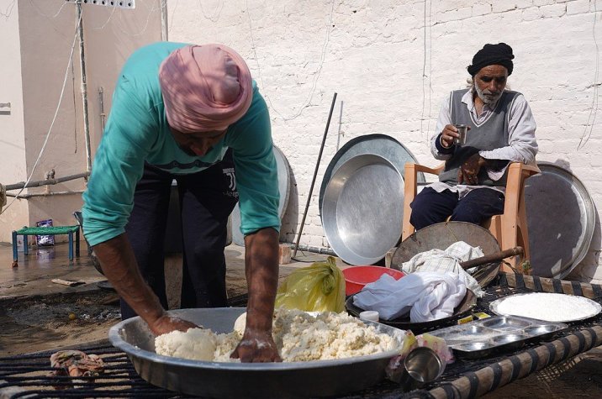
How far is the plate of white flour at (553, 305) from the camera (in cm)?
250.2
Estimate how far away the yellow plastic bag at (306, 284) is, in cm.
255.1
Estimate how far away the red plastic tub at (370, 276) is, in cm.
327.0
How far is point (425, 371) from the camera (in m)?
1.70
